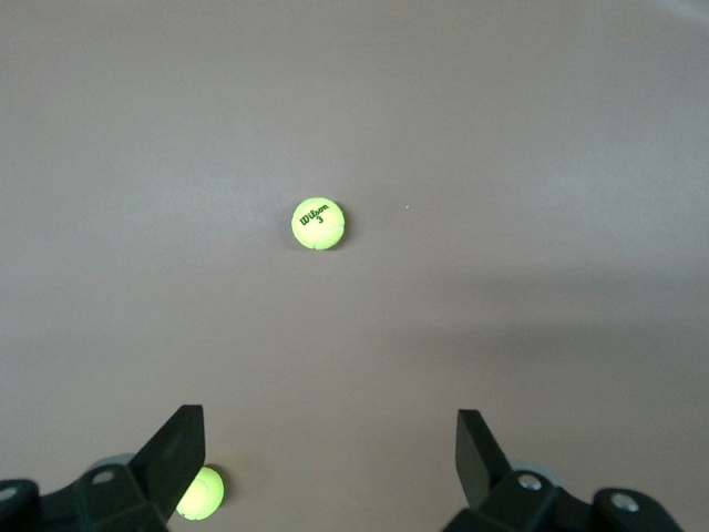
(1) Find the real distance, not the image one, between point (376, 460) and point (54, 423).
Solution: 0.486 m
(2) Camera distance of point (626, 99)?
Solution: 0.572 m
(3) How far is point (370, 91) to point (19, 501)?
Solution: 0.577 m
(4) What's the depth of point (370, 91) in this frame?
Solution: 0.583 m
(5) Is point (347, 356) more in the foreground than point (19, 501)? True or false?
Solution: false
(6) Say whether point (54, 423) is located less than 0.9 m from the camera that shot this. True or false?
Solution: true
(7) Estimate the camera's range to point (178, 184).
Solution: 0.603 m
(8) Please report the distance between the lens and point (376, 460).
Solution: 0.630 m
